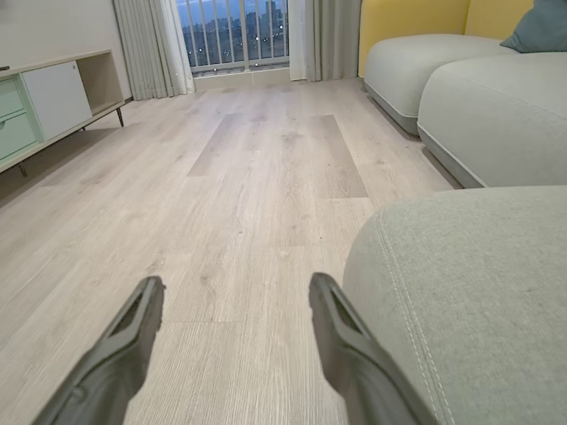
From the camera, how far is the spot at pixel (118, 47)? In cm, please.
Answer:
It's 315.8 cm away.
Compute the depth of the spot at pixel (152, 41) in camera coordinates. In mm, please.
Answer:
It's roughly 3236 mm from the lens.
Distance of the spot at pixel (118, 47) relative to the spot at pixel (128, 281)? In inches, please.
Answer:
Best guess: 117.6 in.
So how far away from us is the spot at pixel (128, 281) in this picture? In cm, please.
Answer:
Depth: 92.0 cm.
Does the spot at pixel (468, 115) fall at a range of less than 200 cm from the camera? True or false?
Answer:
True.
